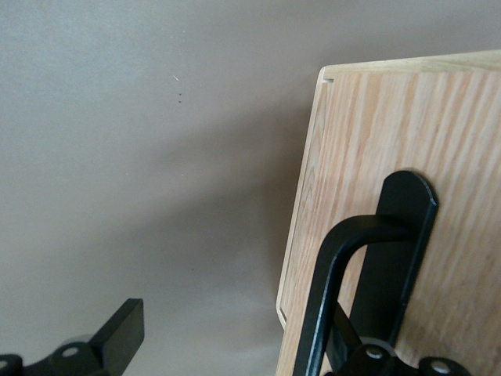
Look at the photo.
**need to line up on the long black metal bar handle at (328, 270), how much each way
(A) 45 millimeters to the left; 23 millimeters down
(B) 45 millimeters to the left; 23 millimeters up
(C) 45 millimeters to the right; 23 millimeters up
(D) 45 millimeters to the right; 23 millimeters down**
(C) 45 millimeters to the right; 23 millimeters up

**From this vantage point, how far off is the long black metal bar handle at (328, 270)?
(A) 314 millimeters
(B) 203 millimeters
(C) 132 millimeters
(D) 86 millimeters**
(C) 132 millimeters

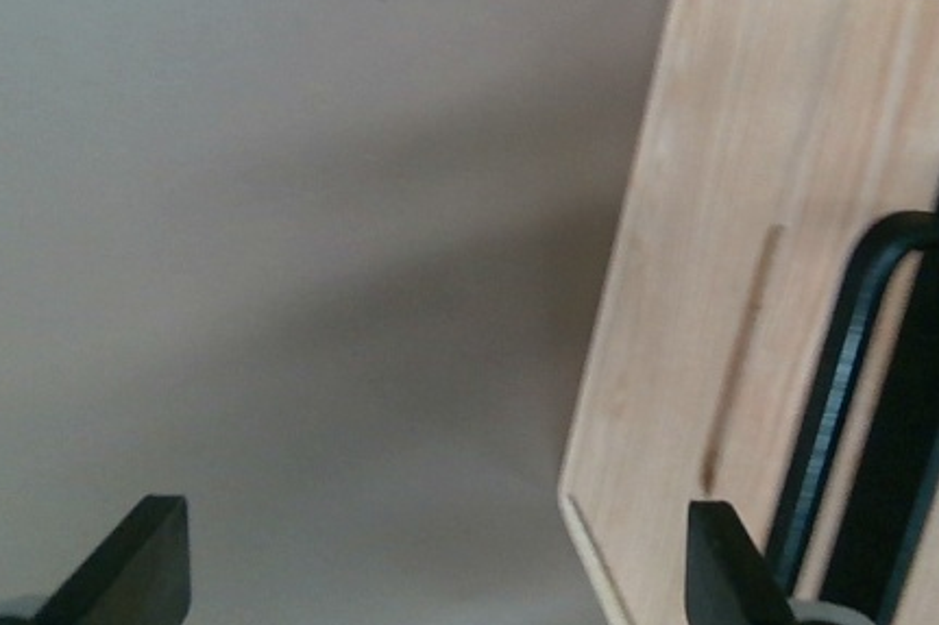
**From this vantage point, how far off is the handle at (905, 386)?
(A) 363 millimeters
(B) 554 millimeters
(C) 238 millimeters
(D) 156 millimeters**
(C) 238 millimeters

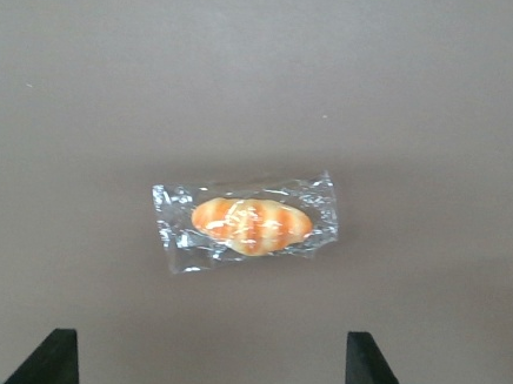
**From this vantage point, how far off is the roll?
(A) 287 millimeters
(B) 486 millimeters**
(B) 486 millimeters

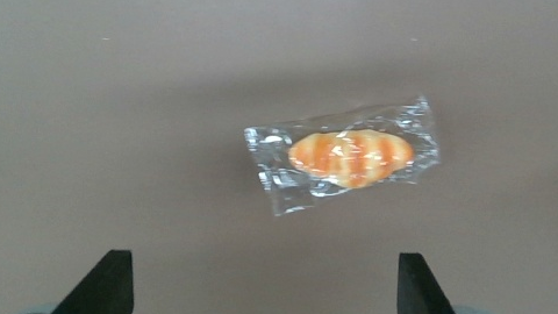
**From this vantage point, how far off is the wrapped bread?
(A) 242 millimeters
(B) 471 millimeters**
(B) 471 millimeters

